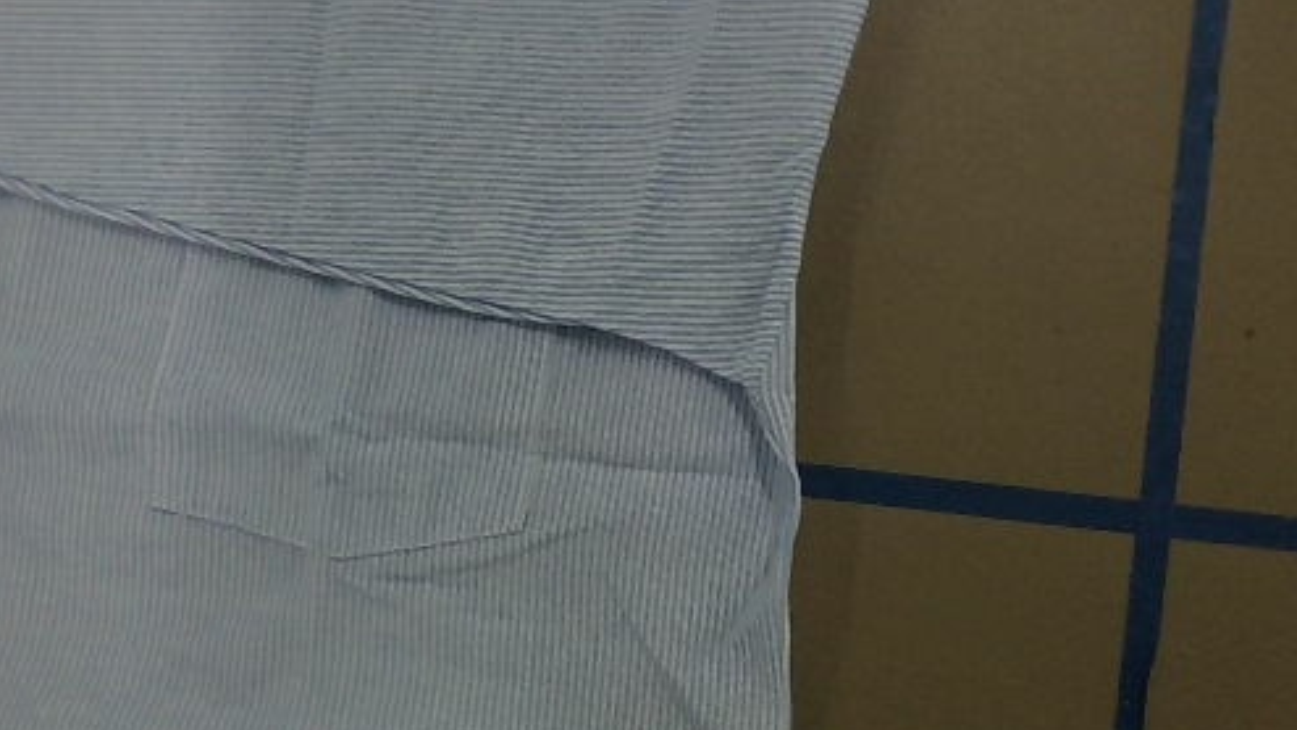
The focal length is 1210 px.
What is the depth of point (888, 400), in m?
0.355
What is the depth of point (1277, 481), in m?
0.350
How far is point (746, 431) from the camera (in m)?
0.355
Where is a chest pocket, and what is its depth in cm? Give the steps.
Location: (340, 418)
Endpoints: (156, 377), (542, 467)
Size in the image = √((542 - 156)² + (467 - 377)²) = 396 px
Physical size ≈ 11.7 cm
Distance = focal length · physical size / size in the image = 1210 · 11.7 / 396 = 35.8 cm
